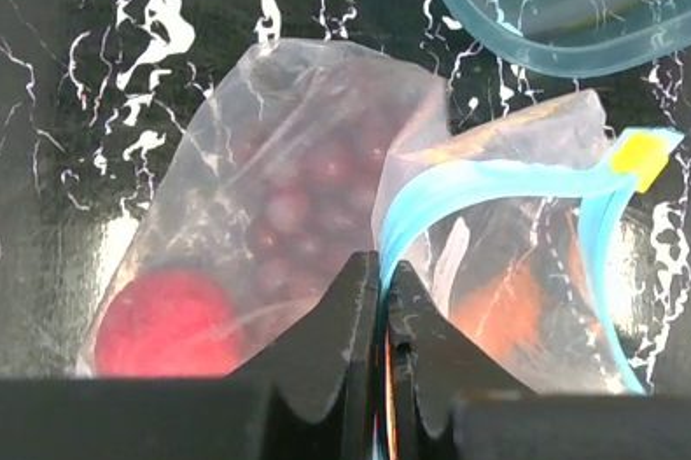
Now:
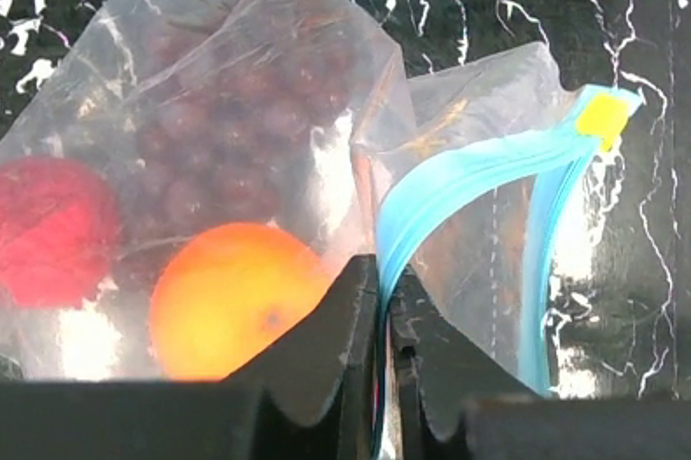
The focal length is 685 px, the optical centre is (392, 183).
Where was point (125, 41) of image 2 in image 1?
[224, 120]
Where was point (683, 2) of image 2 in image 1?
out of view
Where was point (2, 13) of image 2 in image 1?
[120, 87]
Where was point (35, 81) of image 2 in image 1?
[141, 150]
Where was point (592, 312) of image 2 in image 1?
hidden
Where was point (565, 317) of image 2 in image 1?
hidden
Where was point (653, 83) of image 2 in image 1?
out of view
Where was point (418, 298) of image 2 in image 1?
on the gripper
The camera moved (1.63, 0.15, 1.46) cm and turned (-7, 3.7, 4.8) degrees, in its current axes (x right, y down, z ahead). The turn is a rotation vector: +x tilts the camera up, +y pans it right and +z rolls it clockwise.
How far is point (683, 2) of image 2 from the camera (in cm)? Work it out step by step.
In image 1: out of view, so can't triangulate
Estimated depth ≈ 42.4 cm
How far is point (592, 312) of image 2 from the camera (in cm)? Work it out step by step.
In image 1: hidden, so can't triangulate
Estimated depth ≈ 42.3 cm
